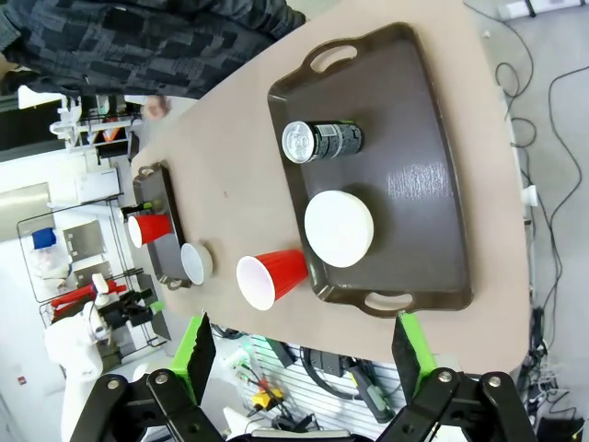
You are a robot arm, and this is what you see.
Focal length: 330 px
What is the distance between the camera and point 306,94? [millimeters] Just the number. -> 519
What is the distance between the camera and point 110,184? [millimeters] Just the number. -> 3985
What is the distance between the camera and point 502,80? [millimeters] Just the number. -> 1034
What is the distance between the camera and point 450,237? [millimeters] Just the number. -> 417
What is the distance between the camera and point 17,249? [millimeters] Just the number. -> 3178
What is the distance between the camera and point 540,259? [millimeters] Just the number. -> 1075
